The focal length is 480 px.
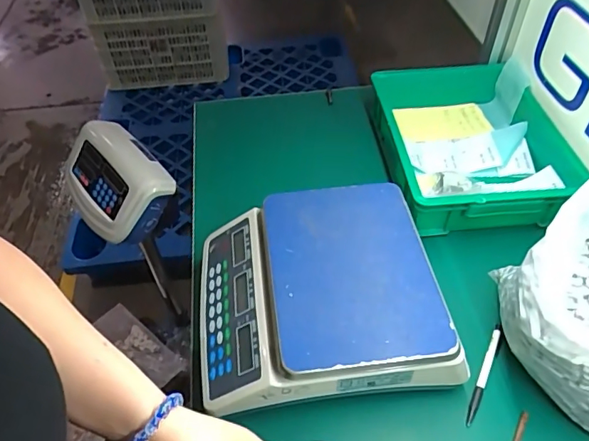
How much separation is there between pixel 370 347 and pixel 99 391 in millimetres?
256

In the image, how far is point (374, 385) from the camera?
516 millimetres

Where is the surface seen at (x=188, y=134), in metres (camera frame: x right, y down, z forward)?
(-0.402, -0.325, 1.831)

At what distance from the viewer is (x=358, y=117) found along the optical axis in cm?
100.4

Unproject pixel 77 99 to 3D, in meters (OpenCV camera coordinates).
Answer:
(-0.959, -0.533, 2.135)

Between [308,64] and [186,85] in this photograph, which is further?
[308,64]

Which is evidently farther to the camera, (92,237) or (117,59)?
(117,59)

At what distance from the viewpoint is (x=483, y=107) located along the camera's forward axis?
0.988 meters

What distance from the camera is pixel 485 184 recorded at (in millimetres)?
779

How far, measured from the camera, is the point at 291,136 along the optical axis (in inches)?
45.13

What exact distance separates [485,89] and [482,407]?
2.132 feet

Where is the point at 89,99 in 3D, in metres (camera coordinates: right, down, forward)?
(-0.911, -0.540, 2.147)

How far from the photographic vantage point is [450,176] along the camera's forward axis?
0.751 meters

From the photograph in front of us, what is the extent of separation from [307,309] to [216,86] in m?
1.722

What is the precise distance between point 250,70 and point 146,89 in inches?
21.83

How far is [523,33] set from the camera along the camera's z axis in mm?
859

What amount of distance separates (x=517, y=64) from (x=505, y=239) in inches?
15.58

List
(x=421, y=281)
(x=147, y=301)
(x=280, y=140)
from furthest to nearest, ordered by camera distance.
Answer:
(x=147, y=301) > (x=280, y=140) > (x=421, y=281)

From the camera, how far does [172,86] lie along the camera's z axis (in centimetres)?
210.3

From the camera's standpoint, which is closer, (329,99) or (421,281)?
(421,281)

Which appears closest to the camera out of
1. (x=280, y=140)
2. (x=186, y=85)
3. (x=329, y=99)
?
(x=329, y=99)

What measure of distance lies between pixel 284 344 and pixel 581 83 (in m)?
0.605

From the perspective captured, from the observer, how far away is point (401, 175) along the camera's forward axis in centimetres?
74.2
